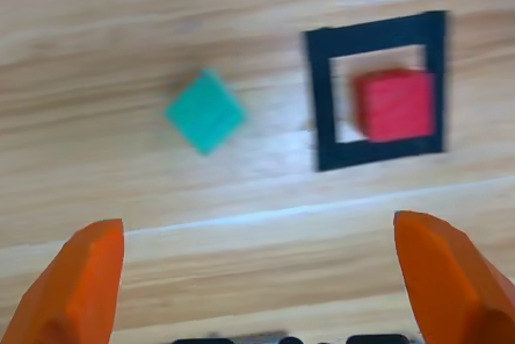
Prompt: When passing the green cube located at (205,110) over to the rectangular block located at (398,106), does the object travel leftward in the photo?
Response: no

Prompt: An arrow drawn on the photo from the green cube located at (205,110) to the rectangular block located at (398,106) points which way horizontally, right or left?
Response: right

